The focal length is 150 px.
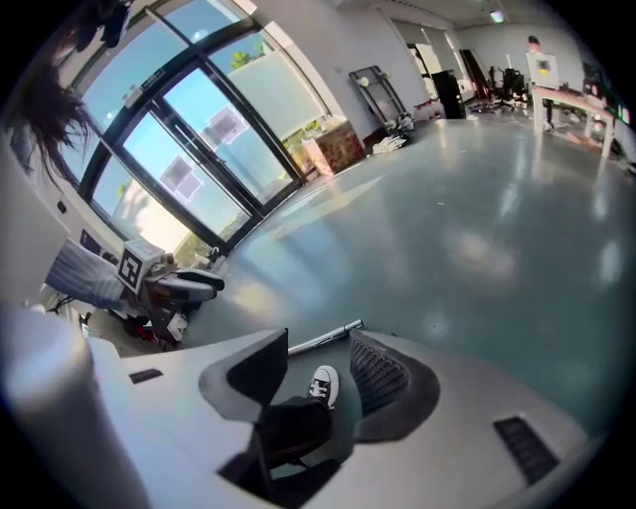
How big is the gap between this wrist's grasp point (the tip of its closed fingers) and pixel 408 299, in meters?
0.552

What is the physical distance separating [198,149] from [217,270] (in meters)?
1.634

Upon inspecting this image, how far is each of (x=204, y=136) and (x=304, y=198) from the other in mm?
1556

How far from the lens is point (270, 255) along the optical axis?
4.369 feet

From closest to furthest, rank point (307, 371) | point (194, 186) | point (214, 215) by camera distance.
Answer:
1. point (307, 371)
2. point (194, 186)
3. point (214, 215)

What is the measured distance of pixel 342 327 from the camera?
1.823ft

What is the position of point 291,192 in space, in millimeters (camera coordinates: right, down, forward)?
(-379, -974, 2155)

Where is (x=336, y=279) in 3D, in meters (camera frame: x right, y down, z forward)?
(0.101, 0.119, 0.768)

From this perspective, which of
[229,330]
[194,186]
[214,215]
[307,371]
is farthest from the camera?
[214,215]

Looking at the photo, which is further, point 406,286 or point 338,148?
point 338,148

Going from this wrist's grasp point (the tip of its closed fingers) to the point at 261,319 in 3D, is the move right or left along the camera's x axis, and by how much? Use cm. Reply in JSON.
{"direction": "left", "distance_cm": 34.1}

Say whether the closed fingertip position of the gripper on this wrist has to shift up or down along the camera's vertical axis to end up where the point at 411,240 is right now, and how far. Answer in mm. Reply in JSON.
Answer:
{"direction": "up", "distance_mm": 134}

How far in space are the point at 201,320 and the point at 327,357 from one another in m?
1.649

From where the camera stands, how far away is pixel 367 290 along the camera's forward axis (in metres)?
0.636

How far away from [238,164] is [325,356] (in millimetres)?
2261

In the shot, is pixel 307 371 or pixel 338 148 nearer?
pixel 307 371

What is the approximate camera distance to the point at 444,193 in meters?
0.694

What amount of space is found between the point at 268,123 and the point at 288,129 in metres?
0.289

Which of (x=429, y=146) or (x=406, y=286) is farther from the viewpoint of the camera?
(x=429, y=146)

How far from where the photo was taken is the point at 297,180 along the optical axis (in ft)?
6.871

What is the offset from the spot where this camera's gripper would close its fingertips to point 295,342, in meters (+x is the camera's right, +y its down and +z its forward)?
(-0.093, 0.355, 0.551)

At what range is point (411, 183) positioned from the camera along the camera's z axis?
0.906 metres

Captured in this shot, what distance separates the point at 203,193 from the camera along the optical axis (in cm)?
165.0

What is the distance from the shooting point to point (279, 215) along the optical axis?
6.237ft

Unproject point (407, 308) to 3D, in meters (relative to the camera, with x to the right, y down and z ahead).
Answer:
(0.339, 0.193, 0.494)

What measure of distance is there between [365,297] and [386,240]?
330 mm

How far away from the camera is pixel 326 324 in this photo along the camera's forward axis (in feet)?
2.099
